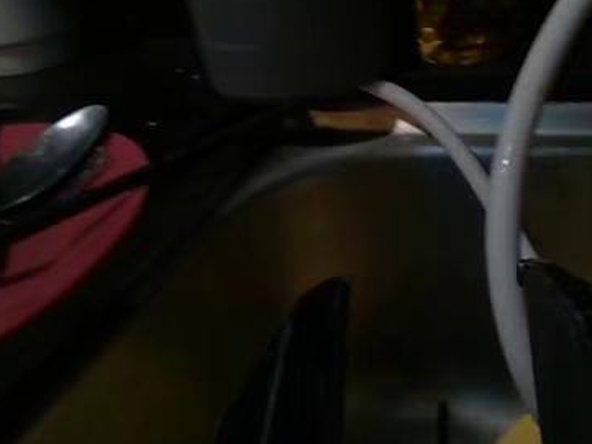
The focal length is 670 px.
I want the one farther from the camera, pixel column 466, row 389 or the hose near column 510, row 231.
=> pixel column 466, row 389
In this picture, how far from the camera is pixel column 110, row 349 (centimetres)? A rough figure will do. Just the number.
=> 25
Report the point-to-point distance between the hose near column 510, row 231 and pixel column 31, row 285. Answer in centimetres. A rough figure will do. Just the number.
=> 15
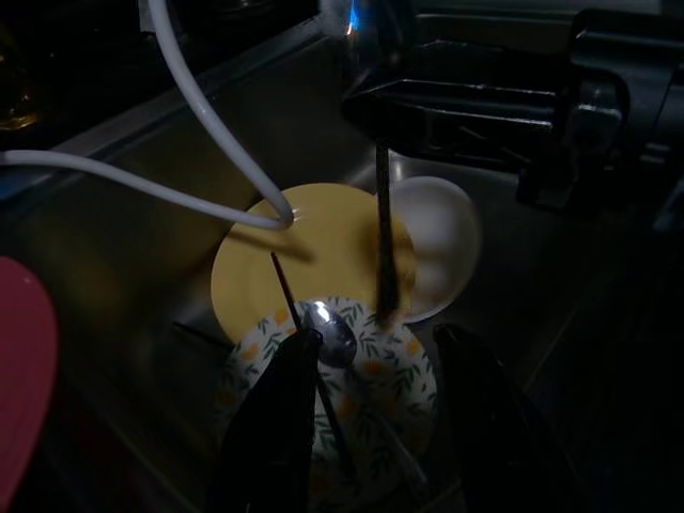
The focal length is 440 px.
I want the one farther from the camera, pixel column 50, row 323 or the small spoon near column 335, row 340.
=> small spoon near column 335, row 340
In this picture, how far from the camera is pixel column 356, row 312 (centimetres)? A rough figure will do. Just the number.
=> 40
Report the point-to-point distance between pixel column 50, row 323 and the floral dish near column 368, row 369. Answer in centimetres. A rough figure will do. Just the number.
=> 26
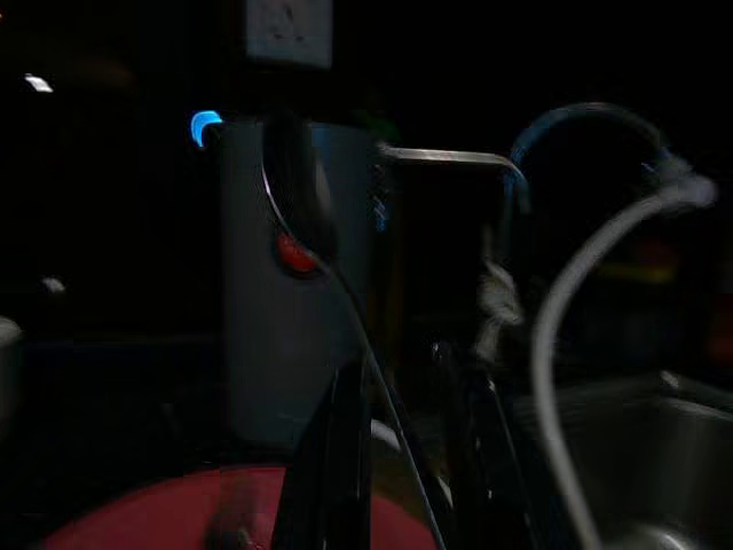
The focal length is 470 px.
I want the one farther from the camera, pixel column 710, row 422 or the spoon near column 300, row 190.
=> pixel column 710, row 422
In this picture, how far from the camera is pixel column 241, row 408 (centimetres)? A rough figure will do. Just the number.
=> 35
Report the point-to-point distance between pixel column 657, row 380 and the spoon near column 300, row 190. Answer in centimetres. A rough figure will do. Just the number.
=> 58
